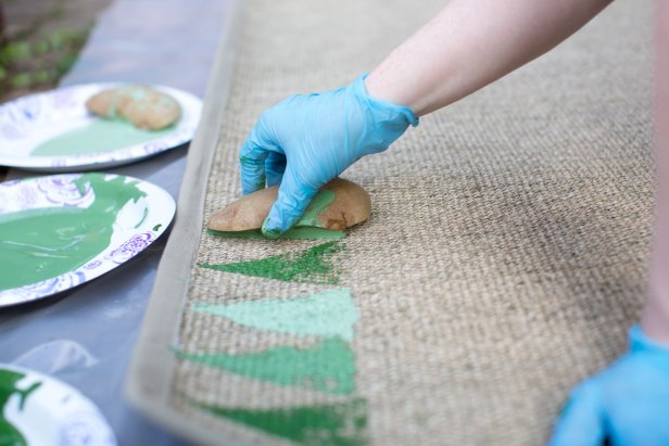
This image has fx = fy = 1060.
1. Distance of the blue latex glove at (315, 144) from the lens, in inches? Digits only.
29.0
